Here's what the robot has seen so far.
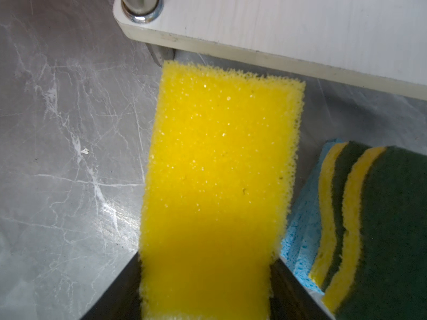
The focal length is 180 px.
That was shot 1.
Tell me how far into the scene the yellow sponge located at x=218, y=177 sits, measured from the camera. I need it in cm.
The camera is 8.4 centimetres from the yellow sponge located at x=218, y=177.
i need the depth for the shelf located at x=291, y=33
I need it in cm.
Maybe 13.1 centimetres.
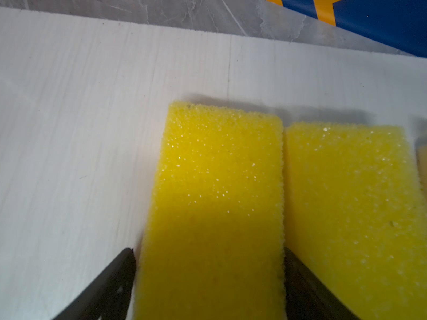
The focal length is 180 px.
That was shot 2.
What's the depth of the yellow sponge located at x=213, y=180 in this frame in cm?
About 8.9 centimetres from the camera.
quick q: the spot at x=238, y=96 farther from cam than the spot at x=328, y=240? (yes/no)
Yes
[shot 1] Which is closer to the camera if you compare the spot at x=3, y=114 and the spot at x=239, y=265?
The spot at x=239, y=265, I think.
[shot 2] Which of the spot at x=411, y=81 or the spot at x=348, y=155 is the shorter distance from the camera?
The spot at x=348, y=155, it seems.
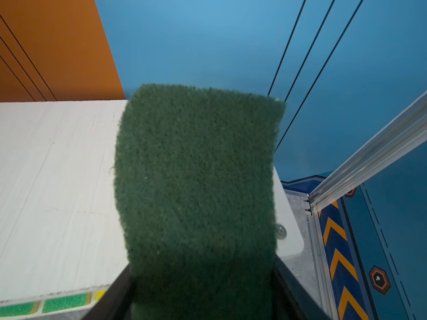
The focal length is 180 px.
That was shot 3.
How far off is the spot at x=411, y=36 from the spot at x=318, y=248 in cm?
Roughly 47.4 centimetres in a straight line.
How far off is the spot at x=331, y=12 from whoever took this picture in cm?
25.6 centimetres.
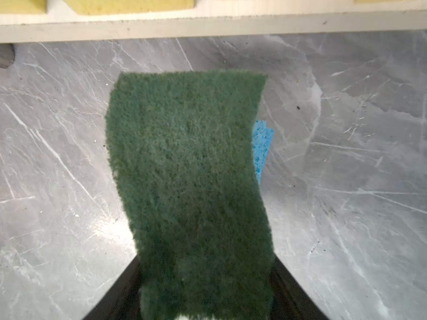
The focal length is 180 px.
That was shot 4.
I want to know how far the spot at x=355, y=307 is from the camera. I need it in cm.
Looks like 17.6 centimetres.
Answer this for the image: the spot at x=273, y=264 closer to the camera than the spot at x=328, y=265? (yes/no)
Yes
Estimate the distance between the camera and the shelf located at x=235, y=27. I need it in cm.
11.2 centimetres from the camera.
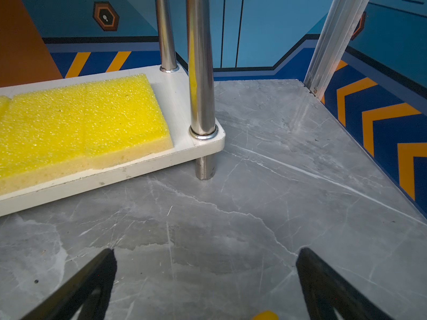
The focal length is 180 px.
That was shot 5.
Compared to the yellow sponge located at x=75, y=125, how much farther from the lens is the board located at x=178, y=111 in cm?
5.5 centimetres farther.
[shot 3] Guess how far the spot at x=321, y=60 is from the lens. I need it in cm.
Roughly 30.5 centimetres from the viewpoint.
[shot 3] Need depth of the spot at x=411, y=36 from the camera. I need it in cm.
About 26.8 centimetres from the camera.
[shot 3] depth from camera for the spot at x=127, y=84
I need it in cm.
I'd estimate 39.6 centimetres.
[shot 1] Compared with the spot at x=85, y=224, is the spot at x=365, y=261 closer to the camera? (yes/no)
Yes
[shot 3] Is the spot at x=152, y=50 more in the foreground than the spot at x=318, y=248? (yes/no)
Yes
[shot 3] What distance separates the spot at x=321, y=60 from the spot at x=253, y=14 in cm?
About 13.7 centimetres.
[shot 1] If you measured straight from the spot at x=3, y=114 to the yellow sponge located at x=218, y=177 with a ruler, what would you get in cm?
It comes to 25.7 centimetres.
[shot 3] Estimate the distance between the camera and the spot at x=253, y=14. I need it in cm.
It's about 26.8 centimetres away.
